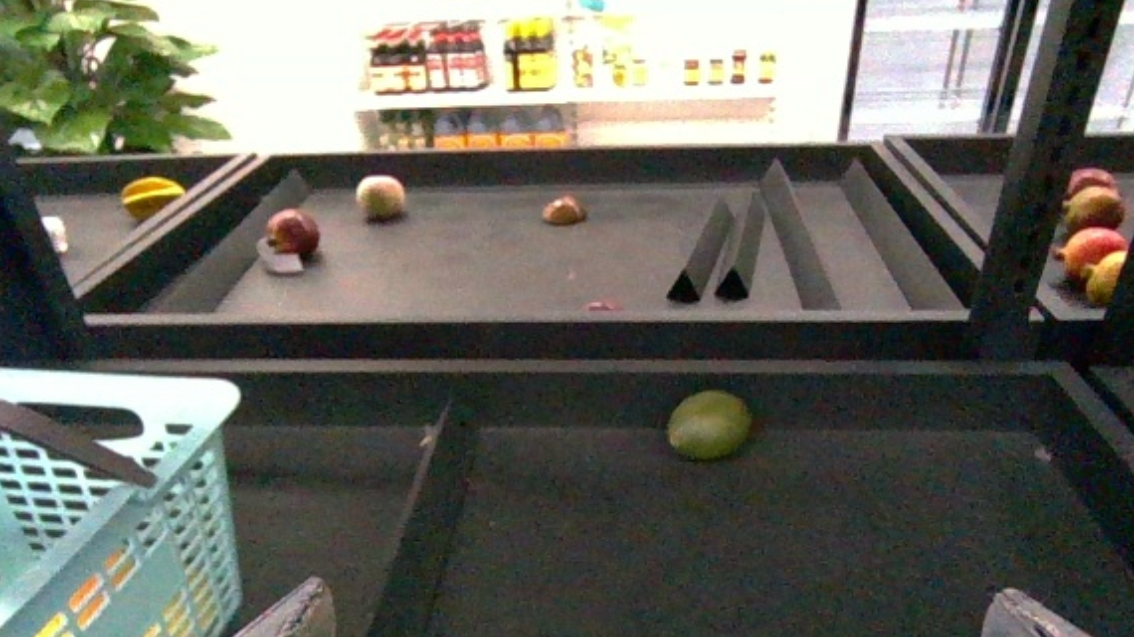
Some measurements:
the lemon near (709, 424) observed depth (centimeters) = 78.5
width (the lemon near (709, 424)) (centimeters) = 8.2
